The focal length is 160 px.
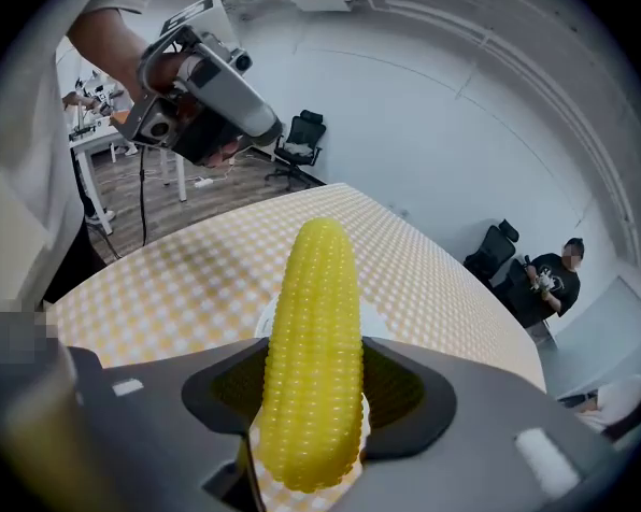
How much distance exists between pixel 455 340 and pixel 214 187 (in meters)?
2.16

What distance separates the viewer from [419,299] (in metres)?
0.29

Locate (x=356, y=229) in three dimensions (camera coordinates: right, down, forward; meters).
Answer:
(0.084, -0.061, 0.370)

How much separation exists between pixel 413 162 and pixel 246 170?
2.29m

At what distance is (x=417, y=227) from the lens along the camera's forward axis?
2.15 meters

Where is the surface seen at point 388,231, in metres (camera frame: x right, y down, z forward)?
(0.188, -0.066, 0.426)

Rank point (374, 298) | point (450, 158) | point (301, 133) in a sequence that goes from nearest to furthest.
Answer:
point (374, 298), point (450, 158), point (301, 133)

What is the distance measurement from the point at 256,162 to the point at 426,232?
2.85m

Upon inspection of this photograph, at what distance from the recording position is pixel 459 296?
0.34m

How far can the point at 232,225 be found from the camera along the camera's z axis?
24.8 cm

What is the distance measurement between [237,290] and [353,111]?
105.70 inches

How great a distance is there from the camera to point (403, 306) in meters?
0.26

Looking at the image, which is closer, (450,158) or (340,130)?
(450,158)

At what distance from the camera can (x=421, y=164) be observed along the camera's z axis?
5.720 ft

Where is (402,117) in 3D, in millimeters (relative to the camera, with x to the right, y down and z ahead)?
(1058, -1752, 1565)

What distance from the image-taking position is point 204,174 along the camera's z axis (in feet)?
5.38

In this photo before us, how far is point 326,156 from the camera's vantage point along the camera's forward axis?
91.39 inches

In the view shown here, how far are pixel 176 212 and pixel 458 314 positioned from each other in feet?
6.15

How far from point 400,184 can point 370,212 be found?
200.5 cm

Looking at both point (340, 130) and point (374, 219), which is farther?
point (340, 130)

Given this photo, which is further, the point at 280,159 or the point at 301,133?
the point at 280,159

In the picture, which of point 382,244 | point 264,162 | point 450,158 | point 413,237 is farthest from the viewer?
point 264,162

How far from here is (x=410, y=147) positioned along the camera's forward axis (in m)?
1.71
